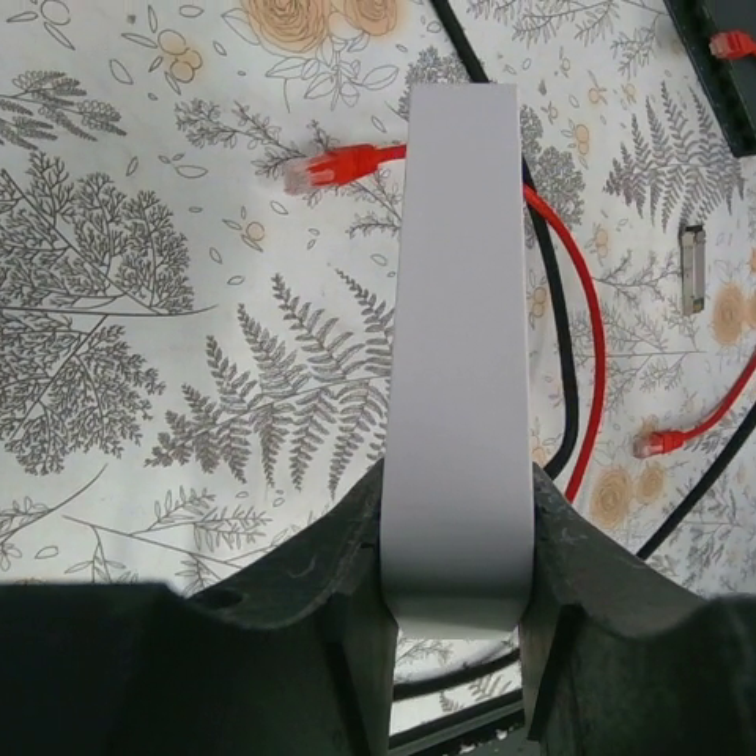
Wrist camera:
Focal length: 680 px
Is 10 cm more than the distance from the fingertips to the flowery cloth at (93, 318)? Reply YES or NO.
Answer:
NO
